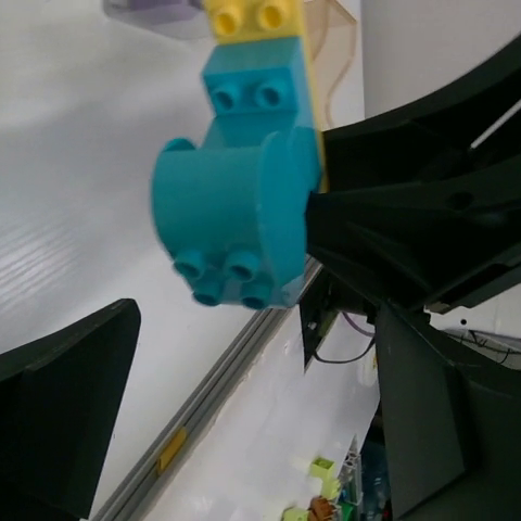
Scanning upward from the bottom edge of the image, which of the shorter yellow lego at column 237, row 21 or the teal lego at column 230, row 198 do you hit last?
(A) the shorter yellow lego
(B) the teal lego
(A)
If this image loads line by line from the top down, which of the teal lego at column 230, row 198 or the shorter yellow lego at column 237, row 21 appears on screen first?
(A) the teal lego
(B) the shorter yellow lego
(B)
